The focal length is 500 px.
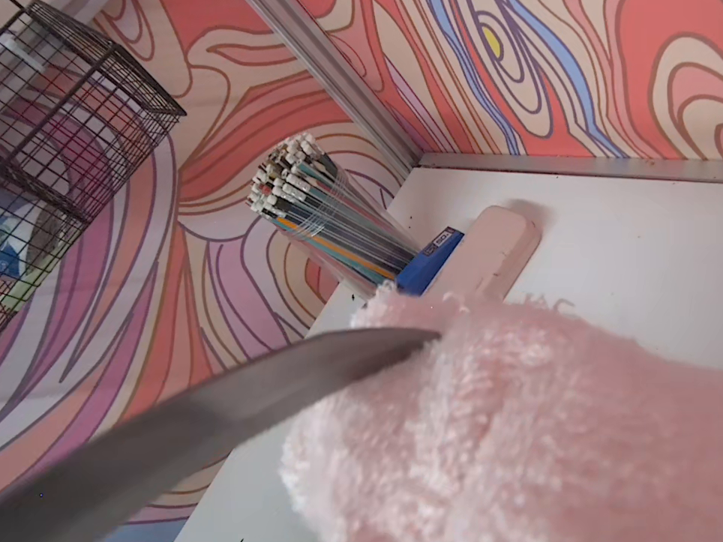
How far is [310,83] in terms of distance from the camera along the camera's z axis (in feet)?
2.290

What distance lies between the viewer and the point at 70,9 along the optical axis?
1.808 feet

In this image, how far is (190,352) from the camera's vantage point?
68.6 centimetres

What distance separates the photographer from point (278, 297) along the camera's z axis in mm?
725

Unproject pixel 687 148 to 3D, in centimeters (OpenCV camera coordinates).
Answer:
(29.1, -10.3, 39.6)

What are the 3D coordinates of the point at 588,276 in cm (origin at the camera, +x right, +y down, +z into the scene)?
(19.7, 0.5, 40.5)

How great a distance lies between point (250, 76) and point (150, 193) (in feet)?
0.575

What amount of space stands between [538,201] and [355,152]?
1.057 ft

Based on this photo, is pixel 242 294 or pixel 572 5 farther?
pixel 242 294

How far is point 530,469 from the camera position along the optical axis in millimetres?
58

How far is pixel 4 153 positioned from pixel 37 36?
105mm

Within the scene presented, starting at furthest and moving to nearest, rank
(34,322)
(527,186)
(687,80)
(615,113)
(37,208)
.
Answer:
(34,322) > (527,186) > (37,208) > (615,113) > (687,80)

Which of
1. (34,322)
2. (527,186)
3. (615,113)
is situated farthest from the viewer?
(34,322)

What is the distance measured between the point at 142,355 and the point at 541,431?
0.660 meters

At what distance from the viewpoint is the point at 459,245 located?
0.502 metres

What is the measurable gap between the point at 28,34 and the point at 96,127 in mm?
90

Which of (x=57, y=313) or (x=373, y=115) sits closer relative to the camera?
(x=57, y=313)

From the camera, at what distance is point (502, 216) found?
1.571 feet

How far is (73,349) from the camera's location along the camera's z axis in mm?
632

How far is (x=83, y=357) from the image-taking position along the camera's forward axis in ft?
2.091

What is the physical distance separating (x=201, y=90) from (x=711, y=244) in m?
0.566

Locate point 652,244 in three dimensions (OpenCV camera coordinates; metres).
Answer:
(0.239, -0.021, 0.372)

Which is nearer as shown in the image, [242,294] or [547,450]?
[547,450]
